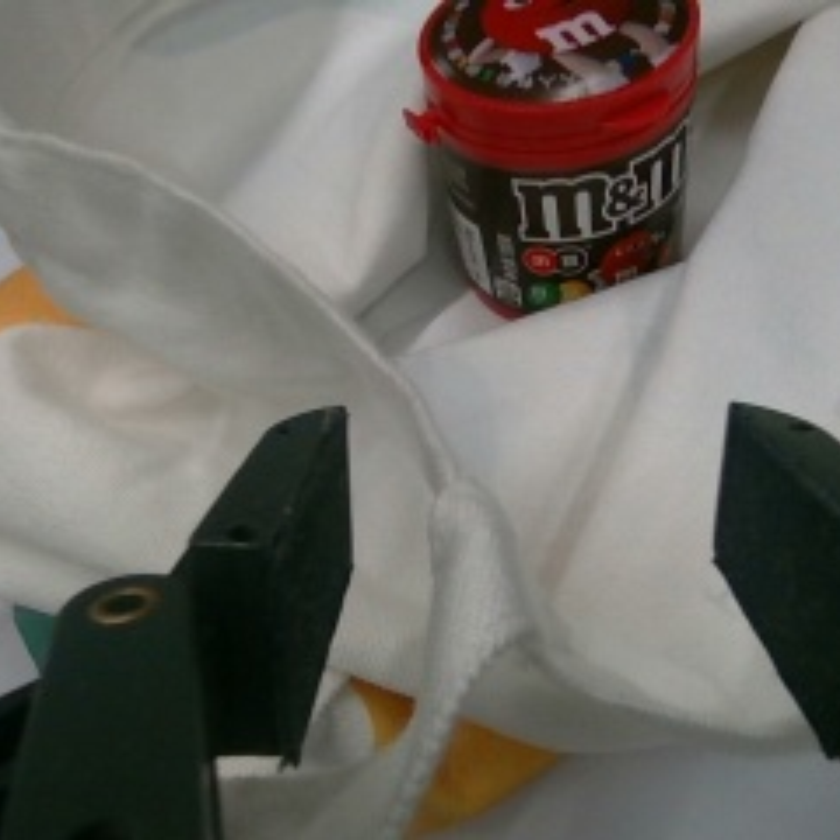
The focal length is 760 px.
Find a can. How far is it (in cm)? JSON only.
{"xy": [558, 78], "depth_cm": 15.8}
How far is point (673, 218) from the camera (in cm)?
19.6
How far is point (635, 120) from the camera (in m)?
0.161
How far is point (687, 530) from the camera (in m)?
0.152
